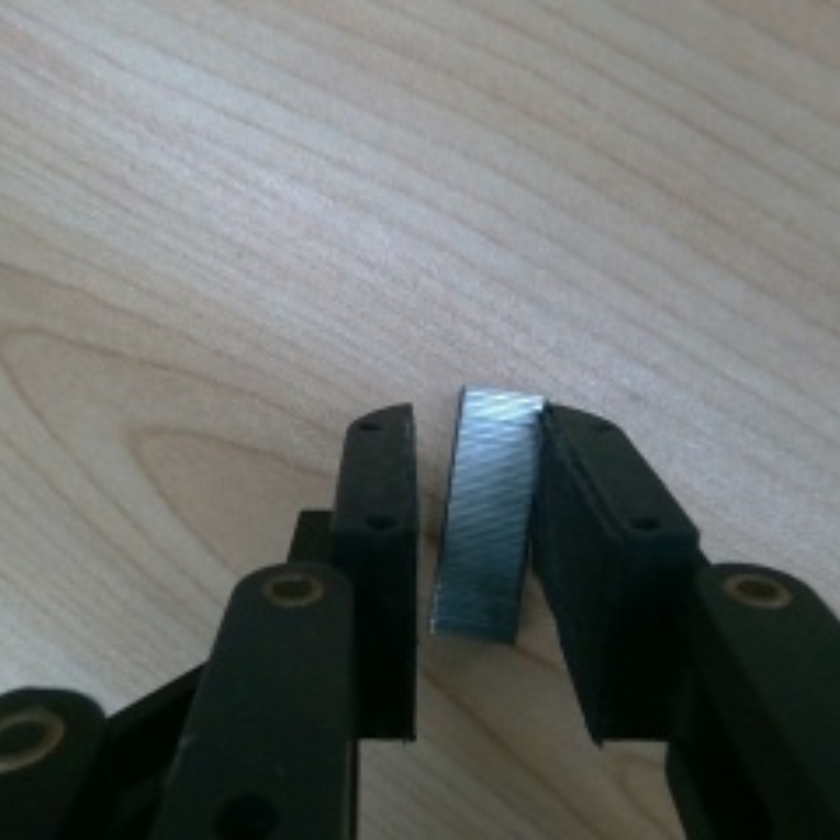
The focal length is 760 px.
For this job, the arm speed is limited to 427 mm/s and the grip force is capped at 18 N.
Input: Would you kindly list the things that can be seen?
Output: Black gripper fingers, a silver metal piece, a wood-grain surface
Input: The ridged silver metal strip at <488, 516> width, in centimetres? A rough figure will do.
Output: ~1 centimetre
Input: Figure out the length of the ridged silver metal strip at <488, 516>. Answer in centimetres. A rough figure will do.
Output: ~3 centimetres
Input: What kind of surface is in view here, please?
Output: A light wood-grain surface
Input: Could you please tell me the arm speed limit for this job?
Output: 427 mm/s
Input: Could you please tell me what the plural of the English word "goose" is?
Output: The plural of "goose" is "geese".
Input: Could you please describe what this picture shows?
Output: A black two-fingered gripper is positioned around a shiny, silver rectangular metal piece on a light wood-grain surface.
